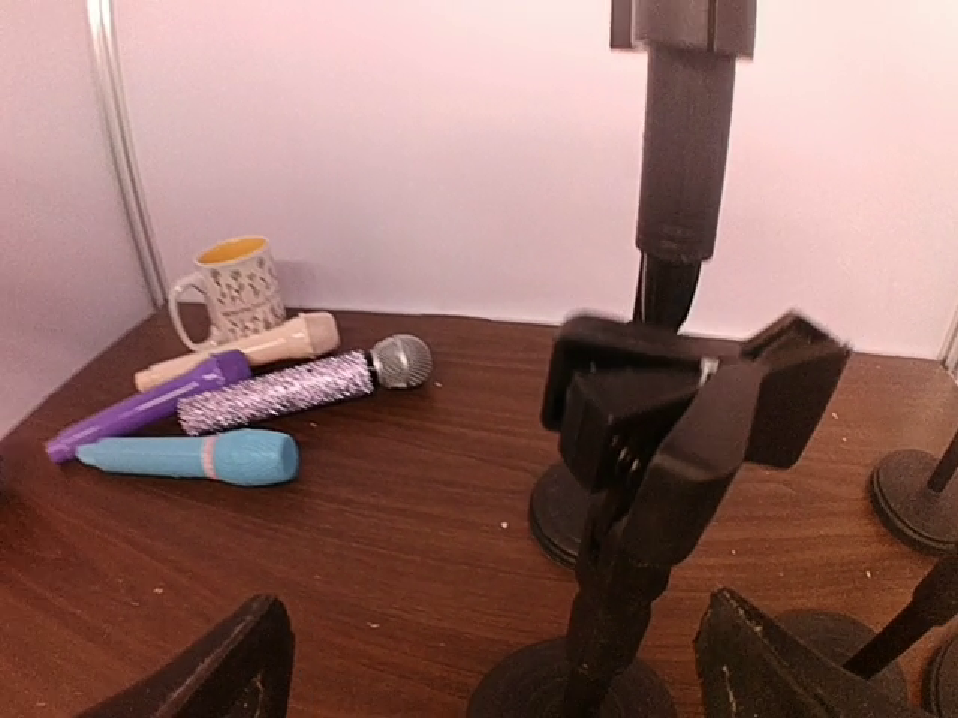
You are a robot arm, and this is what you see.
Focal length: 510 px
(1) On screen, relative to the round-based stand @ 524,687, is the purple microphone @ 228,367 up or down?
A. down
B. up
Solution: B. up
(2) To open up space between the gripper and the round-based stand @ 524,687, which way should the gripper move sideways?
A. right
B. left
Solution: B. left
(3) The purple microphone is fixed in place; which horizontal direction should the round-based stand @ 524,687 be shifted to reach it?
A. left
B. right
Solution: A. left
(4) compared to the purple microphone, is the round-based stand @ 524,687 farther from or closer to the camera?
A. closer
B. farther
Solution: A. closer
